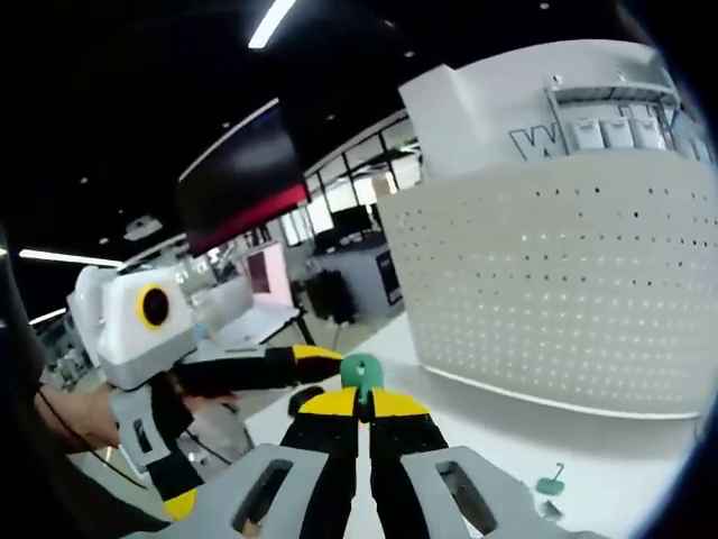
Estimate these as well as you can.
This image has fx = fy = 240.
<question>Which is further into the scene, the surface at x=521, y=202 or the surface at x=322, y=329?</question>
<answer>surface at x=322, y=329</answer>
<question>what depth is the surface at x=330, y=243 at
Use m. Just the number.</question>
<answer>3.01</answer>
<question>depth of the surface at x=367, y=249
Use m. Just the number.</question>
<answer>2.45</answer>
